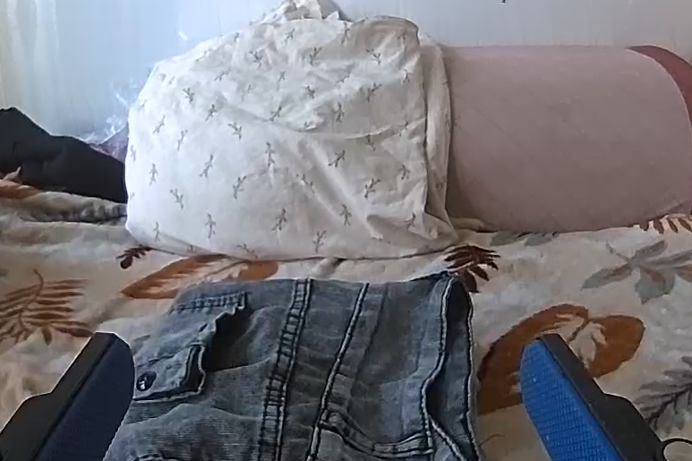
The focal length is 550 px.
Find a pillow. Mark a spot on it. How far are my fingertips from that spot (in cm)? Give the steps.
Where the fingertips would meet: pixel (325, 339), depth ≈ 12.9 cm
Pillow: pixel (297, 134), depth ≈ 58.3 cm
Ahead = object depth - fingertip depth = 58.3 - 12.9 = 45.4 cm
Right of the fingertips ≈ -2.6 cm
Down from the fingertips ≈ -9.3 cm
Straight-line distance = √(ahead² + right² + down²) = √(45.4² + (-2.6)² + (-9.3)²) = 46.4 cm
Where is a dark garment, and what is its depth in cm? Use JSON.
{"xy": [307, 409], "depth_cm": 26.8}
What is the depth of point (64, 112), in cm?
104.3
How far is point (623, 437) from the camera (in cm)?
7.5
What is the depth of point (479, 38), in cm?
87.0
